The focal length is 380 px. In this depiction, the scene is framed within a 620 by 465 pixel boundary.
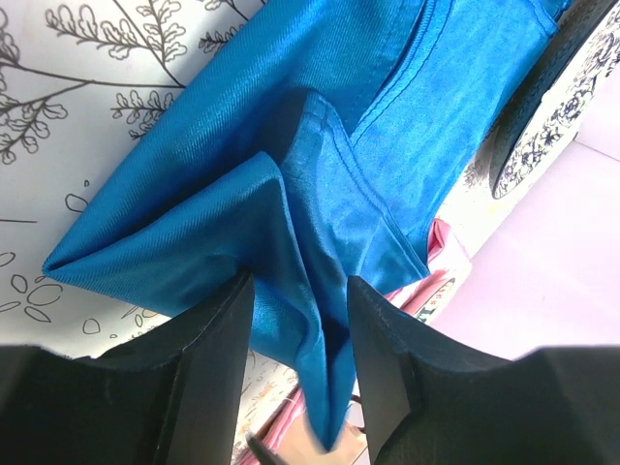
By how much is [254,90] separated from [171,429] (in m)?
0.08

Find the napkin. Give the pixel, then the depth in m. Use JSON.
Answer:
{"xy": [387, 126], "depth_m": 0.169}

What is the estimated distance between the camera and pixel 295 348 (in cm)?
19.8

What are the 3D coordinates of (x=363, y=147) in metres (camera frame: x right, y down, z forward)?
(0.027, -0.038, 0.166)

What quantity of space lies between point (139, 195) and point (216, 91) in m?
0.03

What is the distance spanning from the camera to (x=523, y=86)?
262 millimetres

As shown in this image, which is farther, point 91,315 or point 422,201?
point 422,201

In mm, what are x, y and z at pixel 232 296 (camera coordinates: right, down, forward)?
(-21, 18, 114)

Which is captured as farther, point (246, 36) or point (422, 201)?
point (422, 201)

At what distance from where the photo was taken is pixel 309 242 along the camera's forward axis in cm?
15.1

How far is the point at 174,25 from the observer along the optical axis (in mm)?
81

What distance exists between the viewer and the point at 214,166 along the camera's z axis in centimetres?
10.9

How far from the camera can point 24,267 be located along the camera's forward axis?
0.300 ft

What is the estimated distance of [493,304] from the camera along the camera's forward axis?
2.614ft

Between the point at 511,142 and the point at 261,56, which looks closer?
the point at 261,56

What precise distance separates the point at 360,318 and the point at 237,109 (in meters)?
0.07

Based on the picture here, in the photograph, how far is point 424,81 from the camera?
0.17 meters

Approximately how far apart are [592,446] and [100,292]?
0.358 feet
